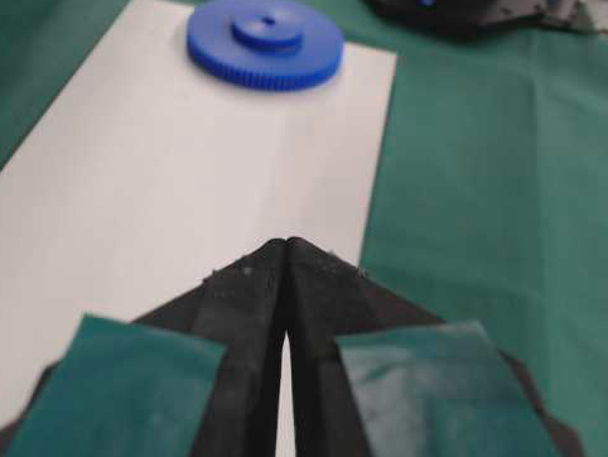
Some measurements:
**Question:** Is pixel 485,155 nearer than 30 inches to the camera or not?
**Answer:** yes

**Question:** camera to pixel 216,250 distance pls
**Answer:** 427 millimeters, roughly.

